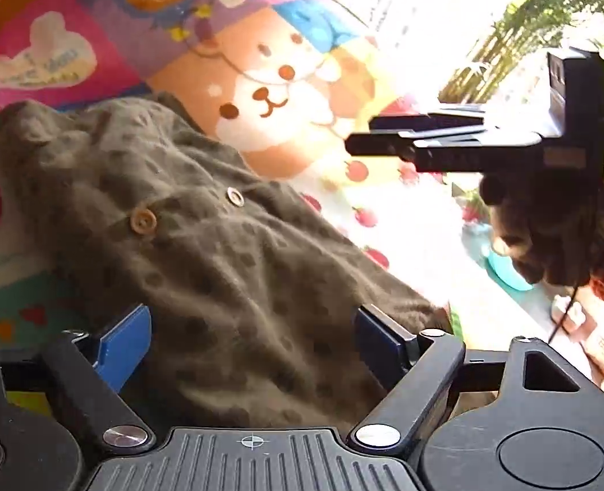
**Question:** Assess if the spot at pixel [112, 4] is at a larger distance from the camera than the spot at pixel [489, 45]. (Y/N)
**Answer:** N.

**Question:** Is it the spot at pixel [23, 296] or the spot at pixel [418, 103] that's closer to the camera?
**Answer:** The spot at pixel [23, 296].

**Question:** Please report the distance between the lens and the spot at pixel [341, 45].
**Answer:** 509 mm.

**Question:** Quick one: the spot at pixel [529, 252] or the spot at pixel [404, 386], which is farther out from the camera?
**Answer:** The spot at pixel [529, 252].

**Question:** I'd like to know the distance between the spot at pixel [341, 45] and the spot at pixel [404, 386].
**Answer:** 514 mm.

